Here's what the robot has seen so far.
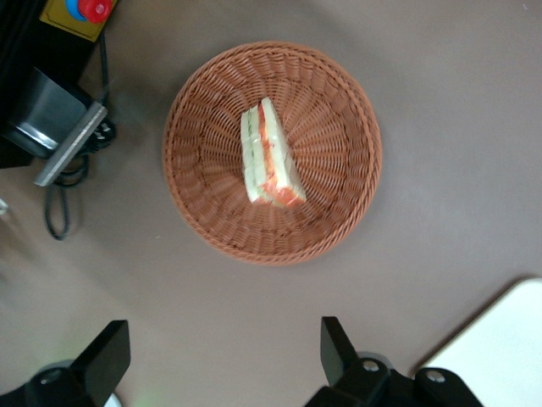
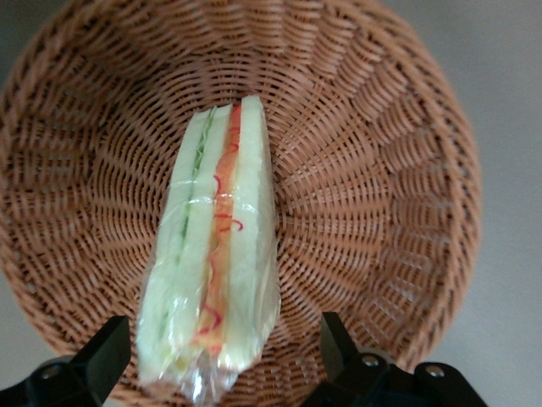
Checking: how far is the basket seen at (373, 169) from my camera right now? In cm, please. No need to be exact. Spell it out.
Twenty-two centimetres.
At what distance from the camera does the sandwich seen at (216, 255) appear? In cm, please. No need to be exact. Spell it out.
Fourteen centimetres.
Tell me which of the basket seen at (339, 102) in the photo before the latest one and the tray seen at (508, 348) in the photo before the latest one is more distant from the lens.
The tray.
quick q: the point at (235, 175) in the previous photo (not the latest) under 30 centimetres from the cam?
No.
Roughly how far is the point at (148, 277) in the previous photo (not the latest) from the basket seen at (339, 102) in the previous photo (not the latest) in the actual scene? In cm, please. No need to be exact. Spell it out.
Forty-two centimetres.
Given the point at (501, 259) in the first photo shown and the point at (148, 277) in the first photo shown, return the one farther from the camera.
The point at (148, 277) in the first photo shown.
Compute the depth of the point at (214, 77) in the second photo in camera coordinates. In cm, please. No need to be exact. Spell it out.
Twenty-two centimetres.
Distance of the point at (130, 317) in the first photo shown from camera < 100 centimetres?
Yes.
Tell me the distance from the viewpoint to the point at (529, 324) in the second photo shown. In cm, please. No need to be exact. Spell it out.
Twenty-five centimetres.
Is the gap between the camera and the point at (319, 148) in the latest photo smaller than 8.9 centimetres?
No.
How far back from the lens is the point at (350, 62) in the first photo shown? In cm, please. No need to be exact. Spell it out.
Forty-four centimetres.
